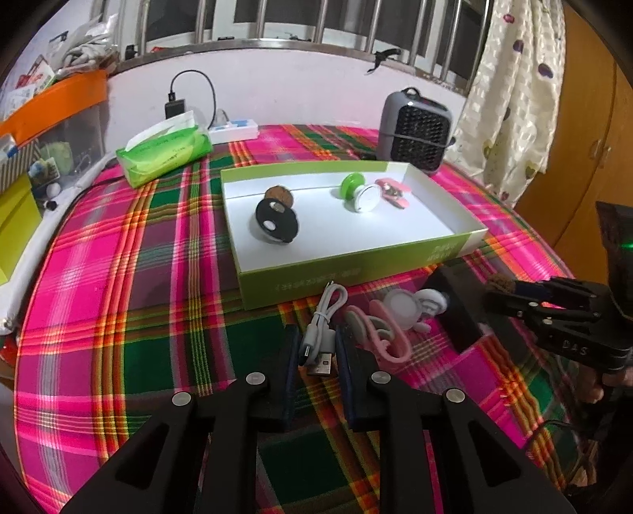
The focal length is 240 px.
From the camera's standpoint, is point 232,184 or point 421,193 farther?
point 421,193

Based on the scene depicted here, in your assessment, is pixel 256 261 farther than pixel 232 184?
No

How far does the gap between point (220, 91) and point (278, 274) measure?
523 millimetres

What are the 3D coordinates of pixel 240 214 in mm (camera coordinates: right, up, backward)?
(-72, 51, -220)

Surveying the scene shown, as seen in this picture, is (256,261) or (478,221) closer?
(256,261)

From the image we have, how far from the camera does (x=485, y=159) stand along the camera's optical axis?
0.61 meters

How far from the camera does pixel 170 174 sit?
0.27 m

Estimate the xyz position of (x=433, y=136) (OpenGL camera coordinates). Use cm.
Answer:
(17.7, 20.0, -29.8)

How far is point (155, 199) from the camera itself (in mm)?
232

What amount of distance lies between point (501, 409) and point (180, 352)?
0.723ft

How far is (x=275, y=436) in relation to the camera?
0.338 ft

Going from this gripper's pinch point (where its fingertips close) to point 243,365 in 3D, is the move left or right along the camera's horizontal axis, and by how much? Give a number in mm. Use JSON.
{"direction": "left", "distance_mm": 42}

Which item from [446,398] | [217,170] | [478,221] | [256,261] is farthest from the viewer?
[217,170]

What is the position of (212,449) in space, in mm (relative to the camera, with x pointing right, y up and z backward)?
(-25, -44, -44)

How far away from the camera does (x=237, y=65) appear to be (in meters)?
0.38

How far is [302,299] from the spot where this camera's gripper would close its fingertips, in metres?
0.04

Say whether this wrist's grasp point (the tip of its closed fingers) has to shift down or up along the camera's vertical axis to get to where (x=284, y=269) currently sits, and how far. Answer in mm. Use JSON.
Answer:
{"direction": "up", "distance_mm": 34}

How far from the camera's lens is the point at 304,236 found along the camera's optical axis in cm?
21.0

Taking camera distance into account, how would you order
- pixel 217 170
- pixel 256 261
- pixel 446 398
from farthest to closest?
pixel 217 170
pixel 256 261
pixel 446 398

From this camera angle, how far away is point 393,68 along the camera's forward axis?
462 mm

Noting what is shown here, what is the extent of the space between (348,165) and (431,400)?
10.11 inches

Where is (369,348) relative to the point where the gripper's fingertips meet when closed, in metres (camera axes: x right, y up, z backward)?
(0.031, -0.012, -0.004)

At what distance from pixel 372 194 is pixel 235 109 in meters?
0.44

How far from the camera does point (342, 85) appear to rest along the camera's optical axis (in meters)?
0.48

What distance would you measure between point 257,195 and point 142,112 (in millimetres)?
455

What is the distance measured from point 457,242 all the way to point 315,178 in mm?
165

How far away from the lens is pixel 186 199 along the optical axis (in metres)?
0.23
